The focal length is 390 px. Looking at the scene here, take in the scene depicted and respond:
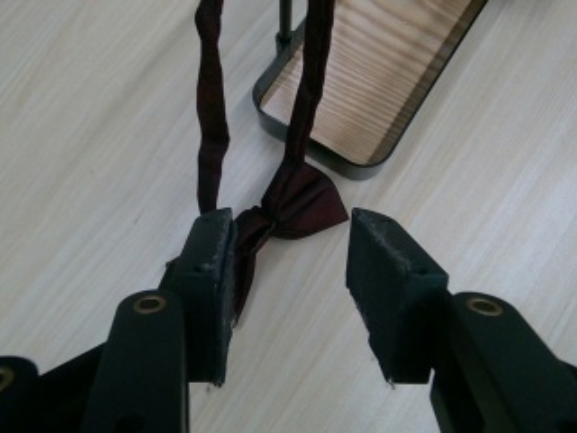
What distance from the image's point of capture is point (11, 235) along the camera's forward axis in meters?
0.270

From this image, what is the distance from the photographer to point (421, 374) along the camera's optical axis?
0.266 ft

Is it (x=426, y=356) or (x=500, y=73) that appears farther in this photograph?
(x=500, y=73)

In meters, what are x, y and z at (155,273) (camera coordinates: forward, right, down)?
(0.261, -0.091, 0.039)

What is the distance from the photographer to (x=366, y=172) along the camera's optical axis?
25.3 cm

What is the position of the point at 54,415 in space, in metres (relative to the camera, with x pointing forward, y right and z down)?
(0.057, -0.036, 0.031)

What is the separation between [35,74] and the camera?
11.80 inches

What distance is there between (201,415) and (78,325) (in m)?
0.102

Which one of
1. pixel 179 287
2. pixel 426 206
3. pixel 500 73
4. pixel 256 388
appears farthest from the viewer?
pixel 500 73

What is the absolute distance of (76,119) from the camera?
0.289m

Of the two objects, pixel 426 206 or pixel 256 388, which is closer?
pixel 256 388

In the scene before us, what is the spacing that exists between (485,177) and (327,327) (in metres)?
0.145

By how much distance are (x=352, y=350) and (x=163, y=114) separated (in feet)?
0.699

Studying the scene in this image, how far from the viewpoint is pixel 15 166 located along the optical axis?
11.11 inches

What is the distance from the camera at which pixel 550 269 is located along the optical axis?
25.7 centimetres

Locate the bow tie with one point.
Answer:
[296, 201]

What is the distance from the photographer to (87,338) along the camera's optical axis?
253 millimetres

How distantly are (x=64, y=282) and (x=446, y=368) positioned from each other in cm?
26.6
